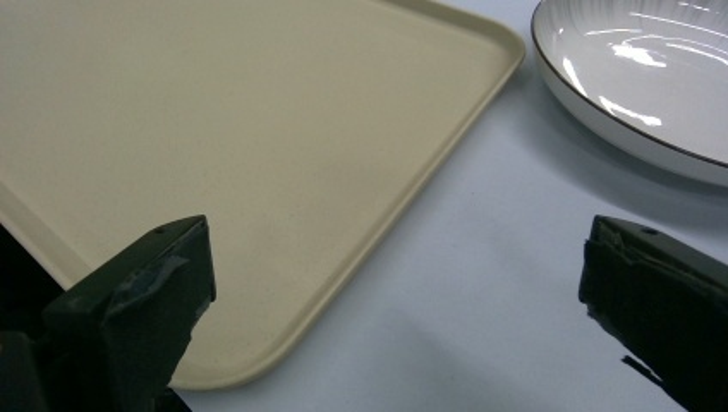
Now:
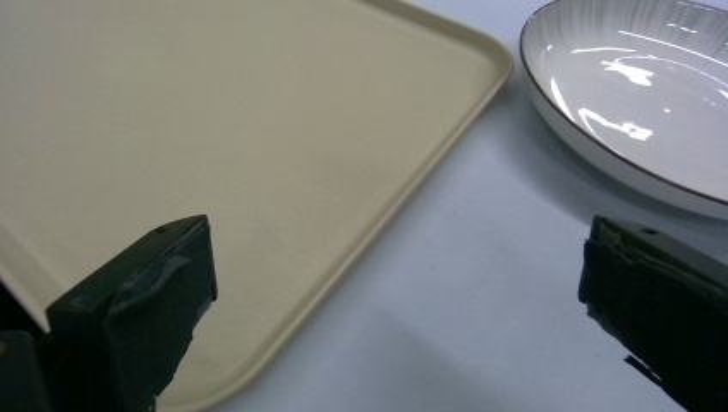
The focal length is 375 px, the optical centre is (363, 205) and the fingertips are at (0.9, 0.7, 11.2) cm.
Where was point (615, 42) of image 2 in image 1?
[627, 23]
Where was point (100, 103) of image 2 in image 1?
[112, 102]
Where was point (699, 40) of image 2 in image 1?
[713, 18]
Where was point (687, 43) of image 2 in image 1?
[701, 22]
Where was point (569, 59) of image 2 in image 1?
[581, 42]
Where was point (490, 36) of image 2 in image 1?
[500, 23]
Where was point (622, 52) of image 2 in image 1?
[634, 33]
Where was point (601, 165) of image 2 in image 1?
[619, 141]
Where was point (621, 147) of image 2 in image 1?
[638, 125]
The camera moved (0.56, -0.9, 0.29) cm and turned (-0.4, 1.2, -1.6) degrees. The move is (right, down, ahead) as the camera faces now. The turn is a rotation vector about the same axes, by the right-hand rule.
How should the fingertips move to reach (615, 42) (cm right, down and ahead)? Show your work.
Same point in image 1: (627, 23)
Lens distortion: small
Without the rotation = (627, 23) rotated by (0.4, -1.2, 1.6) degrees = (621, 30)
Disparity in y = 30 − 42 = -12 px
Pixels from centre = 30 − 205 = -175 px
Depth = (focal length × move down − pixels from centre × move ahead) / disparity = (375 × (-0.9) − (-175) × 0.29) / (-12) = (-337.5 − (-50.75)) / (-12) = -286.75 / (-12) = 23.9 cm
Right of the camera ≈ 16.3 cm
Down from the camera ≈ -10.6 cm
From the fingertips = (right, down, depth) − fingertips = (16.3, -10.6, 23.9) − (0.9, 0.7, 11.2) = (15.4, -11.3, 12.7) cm
Would the fingertips close on that exact spot? no
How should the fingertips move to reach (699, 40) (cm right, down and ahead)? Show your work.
Same point in image 1: (713, 18)
Lens distortion: small, but there's too little parallax to triangulate reliably
Depth ≈ 24.0 cm
Right of the camera ≈ 21.7 cm
Down from the camera ≈ -10.7 cm
From the fingertips = (right, down, depth) − fingertips = (21.7, -10.7, 24.0) − (0.9, 0.7, 11.2) = (20.8, -11.4, 12.8) cm
Would the fingertips close on that exact spot? no
